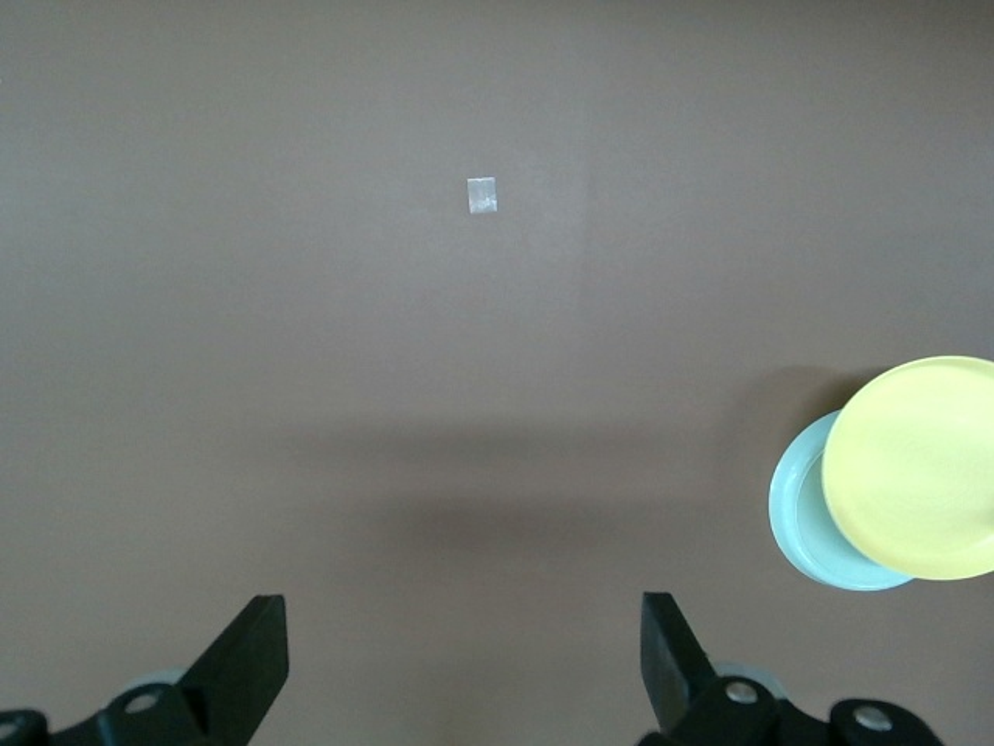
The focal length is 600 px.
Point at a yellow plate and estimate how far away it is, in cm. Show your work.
Position in the image: (909, 449)
Endpoints: (908, 364), (908, 574)
Apparent size = 574 − 364 = 210 px
Actual size ≈ 17.0 cm
Distance = focal length × actual size / apparent size = 600 × 17.0 / 210 = 48.6 cm
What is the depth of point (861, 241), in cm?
53.1
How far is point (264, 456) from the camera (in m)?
0.553
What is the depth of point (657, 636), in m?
0.131
